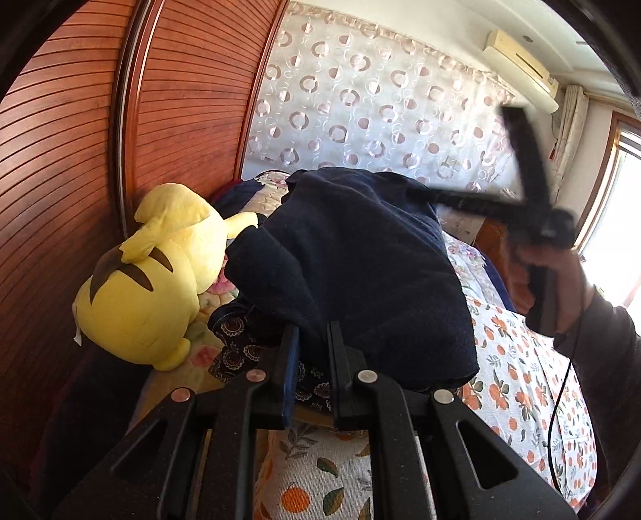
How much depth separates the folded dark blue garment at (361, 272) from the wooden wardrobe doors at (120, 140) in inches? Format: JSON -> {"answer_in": 6.5}
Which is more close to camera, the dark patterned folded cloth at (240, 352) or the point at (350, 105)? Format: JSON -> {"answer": "dark patterned folded cloth at (240, 352)"}
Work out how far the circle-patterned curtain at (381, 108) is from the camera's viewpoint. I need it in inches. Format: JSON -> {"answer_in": 61.4}
